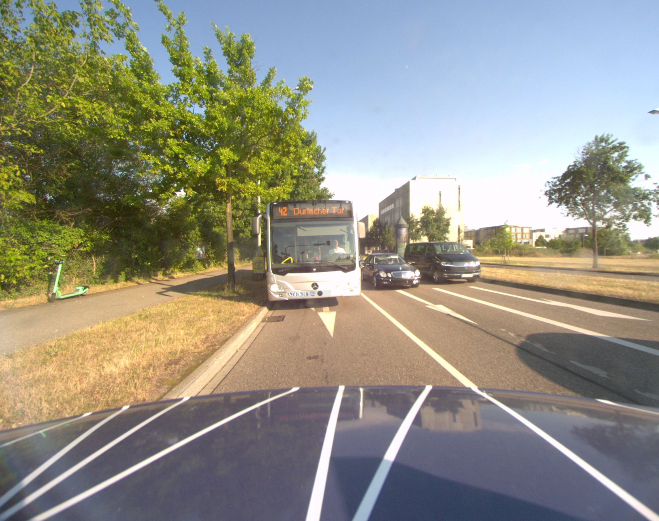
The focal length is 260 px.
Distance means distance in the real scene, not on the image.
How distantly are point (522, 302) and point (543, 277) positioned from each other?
5.98m

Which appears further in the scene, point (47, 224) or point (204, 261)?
point (204, 261)

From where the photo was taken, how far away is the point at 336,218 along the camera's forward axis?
696 centimetres

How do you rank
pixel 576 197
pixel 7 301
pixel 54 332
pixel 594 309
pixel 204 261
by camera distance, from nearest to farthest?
pixel 54 332 < pixel 594 309 < pixel 7 301 < pixel 204 261 < pixel 576 197

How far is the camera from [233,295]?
8.80 meters

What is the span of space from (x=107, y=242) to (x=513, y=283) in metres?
16.6

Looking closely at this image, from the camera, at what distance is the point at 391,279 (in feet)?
32.4

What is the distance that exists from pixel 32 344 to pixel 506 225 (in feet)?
122

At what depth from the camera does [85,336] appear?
197 inches

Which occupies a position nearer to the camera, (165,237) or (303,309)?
(303,309)

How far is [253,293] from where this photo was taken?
32.0 feet

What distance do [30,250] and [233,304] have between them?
19.1 feet

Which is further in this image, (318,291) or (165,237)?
(165,237)

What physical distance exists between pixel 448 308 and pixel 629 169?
81.0 ft

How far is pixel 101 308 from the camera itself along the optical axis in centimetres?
748

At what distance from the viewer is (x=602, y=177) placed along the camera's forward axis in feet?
60.4

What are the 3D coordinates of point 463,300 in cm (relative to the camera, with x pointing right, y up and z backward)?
(419, -123, -784)

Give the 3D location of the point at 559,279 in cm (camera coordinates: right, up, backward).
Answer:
(1005, -83, -1073)

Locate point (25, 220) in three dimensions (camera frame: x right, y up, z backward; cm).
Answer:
(-924, 123, -833)

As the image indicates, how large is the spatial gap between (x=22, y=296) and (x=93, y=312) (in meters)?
2.28

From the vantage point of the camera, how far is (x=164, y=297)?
9153 millimetres

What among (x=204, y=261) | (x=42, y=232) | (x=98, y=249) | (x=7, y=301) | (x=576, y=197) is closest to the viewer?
(x=7, y=301)

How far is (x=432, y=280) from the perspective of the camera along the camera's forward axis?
1152 cm
